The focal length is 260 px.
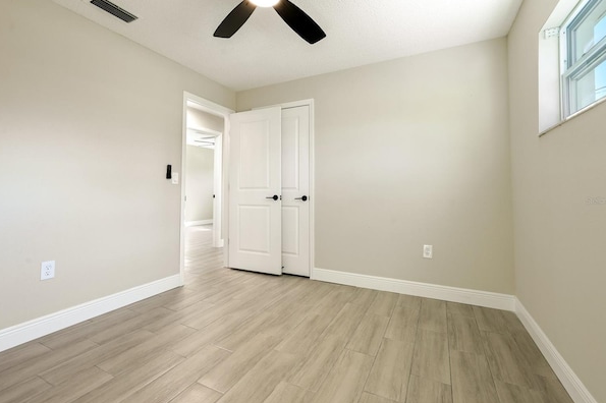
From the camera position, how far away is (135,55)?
7.94ft

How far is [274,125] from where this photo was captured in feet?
10.8

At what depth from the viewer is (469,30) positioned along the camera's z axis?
2291mm

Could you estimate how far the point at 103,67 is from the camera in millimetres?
2172

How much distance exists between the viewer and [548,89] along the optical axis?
1692 mm

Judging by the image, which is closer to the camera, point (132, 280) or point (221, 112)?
point (132, 280)

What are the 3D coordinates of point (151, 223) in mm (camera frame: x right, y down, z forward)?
(-1542, 221, 2568)

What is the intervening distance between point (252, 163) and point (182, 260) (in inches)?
57.6

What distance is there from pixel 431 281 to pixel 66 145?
11.2ft

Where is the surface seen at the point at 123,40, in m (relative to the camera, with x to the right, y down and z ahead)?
(-1.66, -1.49, 2.33)

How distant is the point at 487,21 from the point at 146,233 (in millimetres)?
3600

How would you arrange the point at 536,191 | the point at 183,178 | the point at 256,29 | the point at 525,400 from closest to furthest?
the point at 525,400, the point at 536,191, the point at 256,29, the point at 183,178

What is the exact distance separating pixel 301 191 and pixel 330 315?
5.05ft

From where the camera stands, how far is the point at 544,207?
1682 mm

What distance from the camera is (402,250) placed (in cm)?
274

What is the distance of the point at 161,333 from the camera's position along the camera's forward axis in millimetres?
1862

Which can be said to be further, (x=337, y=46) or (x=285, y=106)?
(x=285, y=106)

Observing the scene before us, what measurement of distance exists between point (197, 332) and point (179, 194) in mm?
1536

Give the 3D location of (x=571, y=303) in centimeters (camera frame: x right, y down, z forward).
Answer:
(135, 51, 134)

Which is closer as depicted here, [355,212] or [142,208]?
[142,208]

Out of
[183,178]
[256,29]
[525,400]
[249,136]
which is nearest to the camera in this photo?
[525,400]

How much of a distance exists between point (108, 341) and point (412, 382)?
77.7 inches

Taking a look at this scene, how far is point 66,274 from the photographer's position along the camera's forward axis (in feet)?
6.41
